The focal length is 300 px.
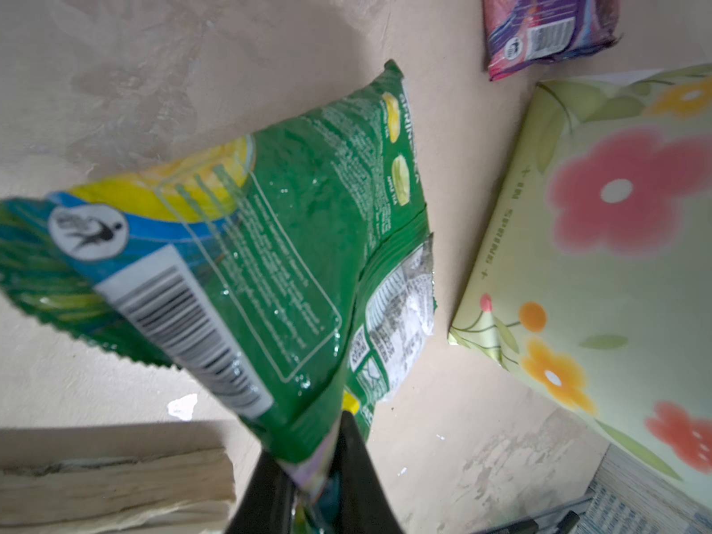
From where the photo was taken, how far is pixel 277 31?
0.461 feet

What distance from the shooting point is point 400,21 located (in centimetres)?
17.4

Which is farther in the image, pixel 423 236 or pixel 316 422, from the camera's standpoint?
pixel 423 236

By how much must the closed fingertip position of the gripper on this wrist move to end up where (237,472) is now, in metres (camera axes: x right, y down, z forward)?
(-0.069, 0.087, 0.109)

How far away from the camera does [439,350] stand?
0.28 m

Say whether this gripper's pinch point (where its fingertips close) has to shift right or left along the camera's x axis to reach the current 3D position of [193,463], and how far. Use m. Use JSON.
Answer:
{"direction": "left", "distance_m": 0.083}

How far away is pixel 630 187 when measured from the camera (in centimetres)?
17.2

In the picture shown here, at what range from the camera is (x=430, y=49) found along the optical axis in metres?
0.19

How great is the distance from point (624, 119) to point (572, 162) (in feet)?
0.09

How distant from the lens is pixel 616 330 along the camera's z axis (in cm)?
17.1

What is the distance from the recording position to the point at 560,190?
0.656ft

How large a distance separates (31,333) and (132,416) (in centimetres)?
6.6

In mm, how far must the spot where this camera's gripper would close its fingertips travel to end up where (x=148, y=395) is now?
121

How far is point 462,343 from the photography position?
0.894ft

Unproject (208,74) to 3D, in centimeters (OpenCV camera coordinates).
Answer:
(-6.9, -8.5, 12.9)

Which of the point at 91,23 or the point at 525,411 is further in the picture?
the point at 525,411

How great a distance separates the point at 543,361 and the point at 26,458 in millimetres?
290

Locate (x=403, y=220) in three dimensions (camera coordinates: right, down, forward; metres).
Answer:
(0.020, -0.020, 0.138)

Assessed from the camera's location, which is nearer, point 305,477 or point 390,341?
point 305,477

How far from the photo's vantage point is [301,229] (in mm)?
79

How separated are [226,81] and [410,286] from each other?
12.6 cm

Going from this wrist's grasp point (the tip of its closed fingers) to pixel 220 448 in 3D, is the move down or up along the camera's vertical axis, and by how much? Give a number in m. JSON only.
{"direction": "down", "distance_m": 0.064}

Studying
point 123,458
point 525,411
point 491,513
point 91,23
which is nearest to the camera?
point 91,23

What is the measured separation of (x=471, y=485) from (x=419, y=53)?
16.68 inches

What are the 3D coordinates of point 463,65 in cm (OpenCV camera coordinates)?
(6.9, -12.5, 20.5)

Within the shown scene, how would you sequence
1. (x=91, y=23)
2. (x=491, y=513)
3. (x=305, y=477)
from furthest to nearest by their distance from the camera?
(x=491, y=513), (x=91, y=23), (x=305, y=477)

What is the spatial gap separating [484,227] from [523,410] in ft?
0.82
